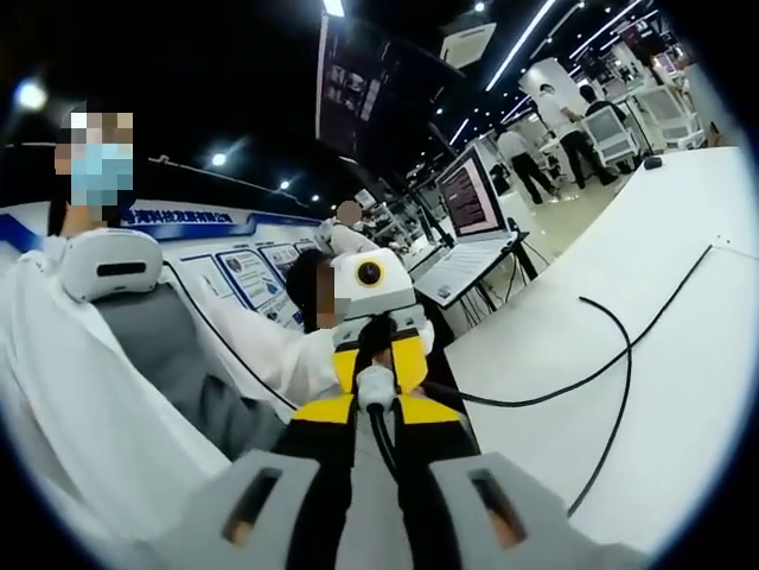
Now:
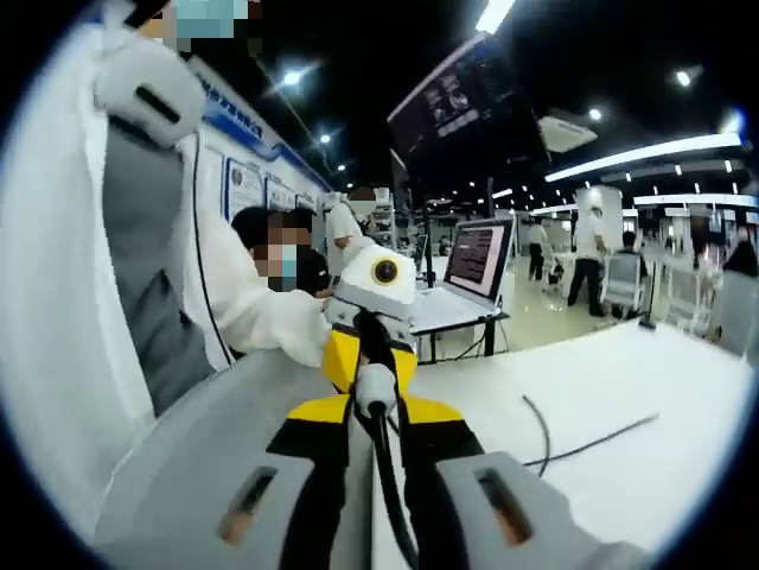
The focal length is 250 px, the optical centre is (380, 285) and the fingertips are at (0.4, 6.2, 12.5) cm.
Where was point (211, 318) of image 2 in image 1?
[269, 390]
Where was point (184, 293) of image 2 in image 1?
[237, 383]
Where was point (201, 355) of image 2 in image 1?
[275, 421]
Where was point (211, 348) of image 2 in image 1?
[282, 411]
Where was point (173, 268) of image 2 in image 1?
[217, 369]
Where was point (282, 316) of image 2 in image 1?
[322, 356]
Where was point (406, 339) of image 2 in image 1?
[415, 322]
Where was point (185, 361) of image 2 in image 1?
[264, 433]
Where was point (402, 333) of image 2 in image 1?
[412, 318]
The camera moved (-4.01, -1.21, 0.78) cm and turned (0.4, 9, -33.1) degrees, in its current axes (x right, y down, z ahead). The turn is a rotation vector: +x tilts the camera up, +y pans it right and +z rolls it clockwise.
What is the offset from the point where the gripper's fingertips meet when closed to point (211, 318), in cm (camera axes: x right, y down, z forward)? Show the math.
Match in image 1: (269, 390)
Lens distortion: too large to triangulate
Depth ≈ 25.0 cm
Right of the camera ≈ -20.3 cm
Down from the camera ≈ 4.0 cm
From the fingertips = (right, down, depth) - fingertips = (-20.3, 4.0, 25.0) - (0.4, 6.2, 12.5) = (-20.7, -2.2, 12.5) cm
Between the fingers? no
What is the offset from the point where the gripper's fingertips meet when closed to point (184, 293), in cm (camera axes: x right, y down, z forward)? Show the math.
Match in image 1: (237, 383)
Lens distortion: too large to triangulate
Depth ≈ 23.3 cm
Right of the camera ≈ -23.6 cm
Down from the camera ≈ 1.0 cm
From the fingertips = (right, down, depth) - fingertips = (-23.6, 1.0, 23.3) - (0.4, 6.2, 12.5) = (-24.0, -5.2, 10.8) cm
Between the fingers? no
